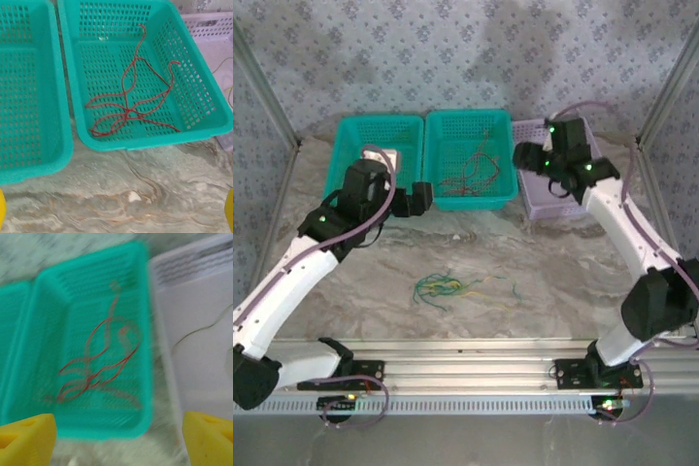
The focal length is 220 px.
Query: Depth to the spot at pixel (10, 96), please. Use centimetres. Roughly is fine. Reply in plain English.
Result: It's 42 cm away.
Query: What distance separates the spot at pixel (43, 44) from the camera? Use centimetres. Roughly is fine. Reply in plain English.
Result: About 44 cm.
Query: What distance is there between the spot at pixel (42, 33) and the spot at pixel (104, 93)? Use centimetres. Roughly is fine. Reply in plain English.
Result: ~18 cm
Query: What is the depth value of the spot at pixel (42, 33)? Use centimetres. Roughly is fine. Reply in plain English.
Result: Roughly 45 cm from the viewpoint.
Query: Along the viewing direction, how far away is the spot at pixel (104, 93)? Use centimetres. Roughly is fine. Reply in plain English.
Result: Its depth is about 46 cm.
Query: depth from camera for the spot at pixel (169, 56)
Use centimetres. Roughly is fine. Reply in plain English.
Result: The camera is 50 cm from the spot at pixel (169, 56).
